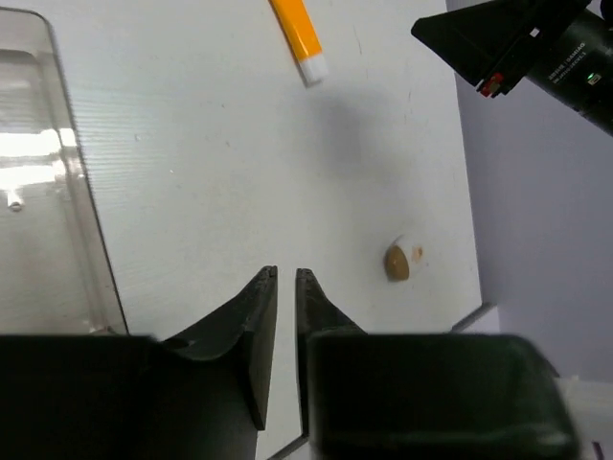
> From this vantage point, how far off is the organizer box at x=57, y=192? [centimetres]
28.8
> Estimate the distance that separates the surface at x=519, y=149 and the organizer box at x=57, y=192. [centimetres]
73.4
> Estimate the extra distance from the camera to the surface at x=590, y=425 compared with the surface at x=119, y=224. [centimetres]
8.3
